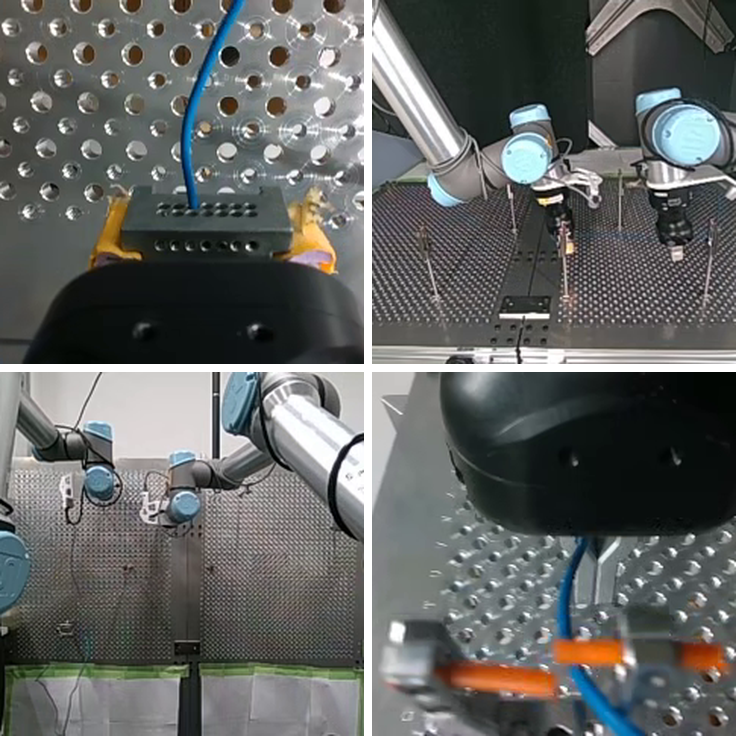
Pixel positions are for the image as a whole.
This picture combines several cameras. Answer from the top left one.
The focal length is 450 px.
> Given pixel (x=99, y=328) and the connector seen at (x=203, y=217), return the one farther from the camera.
The connector seen at (x=203, y=217).
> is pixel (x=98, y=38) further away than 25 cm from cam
No.
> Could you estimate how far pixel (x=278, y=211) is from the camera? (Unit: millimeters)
About 116 mm.
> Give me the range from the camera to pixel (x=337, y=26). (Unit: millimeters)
About 179 mm.
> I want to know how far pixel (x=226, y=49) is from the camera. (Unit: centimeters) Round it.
About 19 cm.
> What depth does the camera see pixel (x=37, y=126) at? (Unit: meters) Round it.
About 0.20 m.
